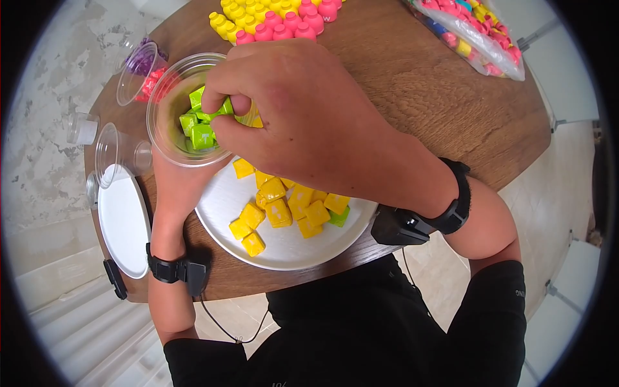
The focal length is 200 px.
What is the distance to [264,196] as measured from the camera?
214mm

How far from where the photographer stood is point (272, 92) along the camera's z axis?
76 mm

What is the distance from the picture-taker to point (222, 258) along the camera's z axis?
0.247 metres

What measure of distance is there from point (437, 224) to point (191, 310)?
371 mm

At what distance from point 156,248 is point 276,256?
0.158 metres

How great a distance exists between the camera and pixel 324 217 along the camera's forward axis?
0.203 meters

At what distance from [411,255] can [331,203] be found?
100.8 cm

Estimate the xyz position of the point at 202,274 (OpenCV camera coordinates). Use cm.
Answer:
(-13.5, 11.5, 21.9)

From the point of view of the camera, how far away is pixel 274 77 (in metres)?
0.072

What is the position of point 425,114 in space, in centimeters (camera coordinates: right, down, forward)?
(15.2, -9.2, 20.2)

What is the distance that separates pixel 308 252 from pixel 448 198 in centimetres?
15.5

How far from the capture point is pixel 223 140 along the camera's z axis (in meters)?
0.111

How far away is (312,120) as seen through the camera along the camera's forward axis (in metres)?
0.085

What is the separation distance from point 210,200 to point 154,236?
0.306 ft

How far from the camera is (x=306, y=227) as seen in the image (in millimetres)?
209

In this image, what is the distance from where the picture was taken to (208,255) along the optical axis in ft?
0.820

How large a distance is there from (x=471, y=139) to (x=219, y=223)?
1.147 feet

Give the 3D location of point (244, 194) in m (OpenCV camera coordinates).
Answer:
(-0.071, 0.008, 0.226)
